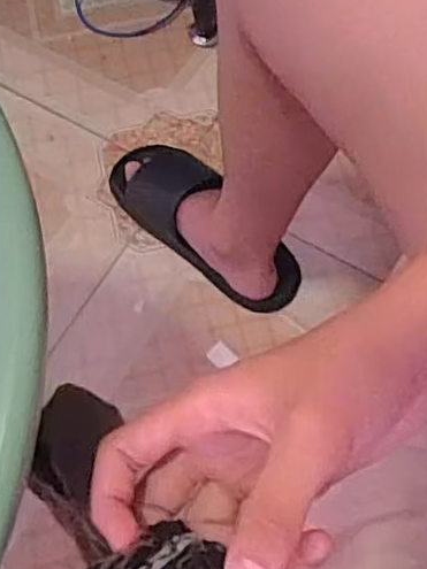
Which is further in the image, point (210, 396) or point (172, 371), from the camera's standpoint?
point (172, 371)

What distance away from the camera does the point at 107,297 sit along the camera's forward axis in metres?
0.890

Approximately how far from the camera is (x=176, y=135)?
3.312 ft

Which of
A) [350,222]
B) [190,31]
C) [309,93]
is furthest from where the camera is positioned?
[190,31]

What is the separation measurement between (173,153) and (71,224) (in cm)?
17.0

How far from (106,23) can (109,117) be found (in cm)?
18.4

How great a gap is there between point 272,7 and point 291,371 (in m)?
0.237

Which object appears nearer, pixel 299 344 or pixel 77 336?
pixel 299 344

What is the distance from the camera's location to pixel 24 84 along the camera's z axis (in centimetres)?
105.0

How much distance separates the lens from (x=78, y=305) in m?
0.878

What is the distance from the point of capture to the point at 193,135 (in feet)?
3.293

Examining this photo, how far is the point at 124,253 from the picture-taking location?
3.036 feet

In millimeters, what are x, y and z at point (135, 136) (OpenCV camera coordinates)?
(-112, -213, 1011)

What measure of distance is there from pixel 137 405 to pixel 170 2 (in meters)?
0.653

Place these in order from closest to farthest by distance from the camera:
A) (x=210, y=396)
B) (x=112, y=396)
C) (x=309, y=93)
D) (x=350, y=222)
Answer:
(x=210, y=396)
(x=309, y=93)
(x=112, y=396)
(x=350, y=222)

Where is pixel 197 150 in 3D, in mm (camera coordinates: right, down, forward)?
(-23, -188, 990)

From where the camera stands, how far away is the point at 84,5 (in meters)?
1.115

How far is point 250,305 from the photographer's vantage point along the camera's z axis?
893mm

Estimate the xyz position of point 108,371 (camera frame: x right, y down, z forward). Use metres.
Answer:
(-0.125, 0.102, 0.863)

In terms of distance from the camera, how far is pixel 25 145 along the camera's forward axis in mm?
990

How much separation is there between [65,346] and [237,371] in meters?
0.600

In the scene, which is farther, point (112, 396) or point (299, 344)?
point (112, 396)

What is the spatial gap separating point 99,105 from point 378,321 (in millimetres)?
833
